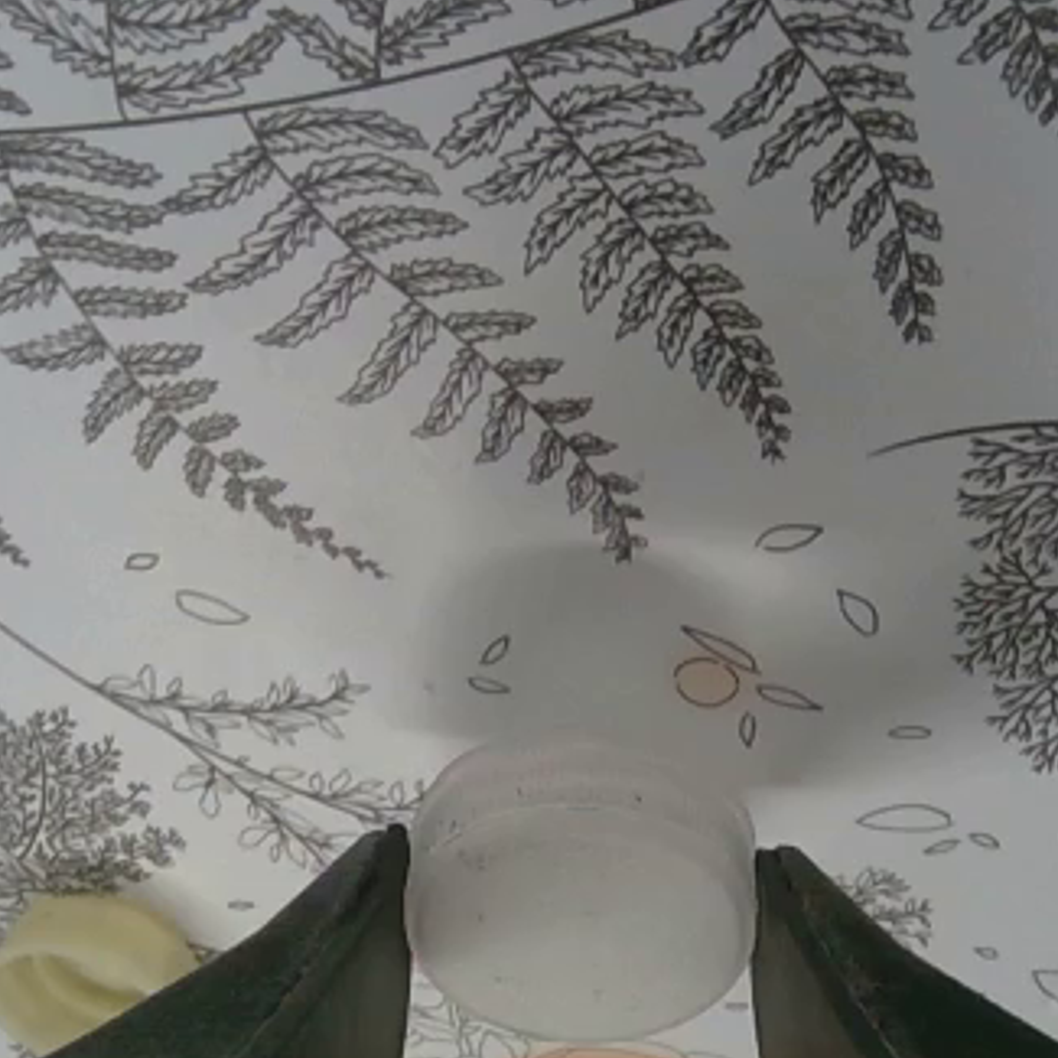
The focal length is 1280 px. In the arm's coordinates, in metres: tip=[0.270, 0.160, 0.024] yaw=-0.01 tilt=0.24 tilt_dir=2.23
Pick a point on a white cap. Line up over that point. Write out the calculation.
White cap: at (587, 880)
Going straight down, the gripper lands at: (584, 862)
Error right in the picture: about 0.003 m
Error up in the picture: about 0.011 m
Picture right, in the arm's axes = (cos(yaw), sin(yaw)) = (cos(-0.01), sin(-0.01)) = (1.000, -0.010)
Picture up, in the arm's axes = (-sin(yaw), cos(yaw)) = (0.010, 1.000)
Move = error right * picture right + error up * picture up = 0.003 * (1.000, -0.010) + 0.011 * (0.010, 1.000) = (0.003, 0.011) m
Goal = tip + move = (0.270, 0.160) + (0.003, 0.011) = (0.273, 0.171) m
Length of the move = sqrt(0.003^2 + 0.011^2) = 0.011 m
Already lined up (within 0.02 m)? 0.011 < 0.02, so yes
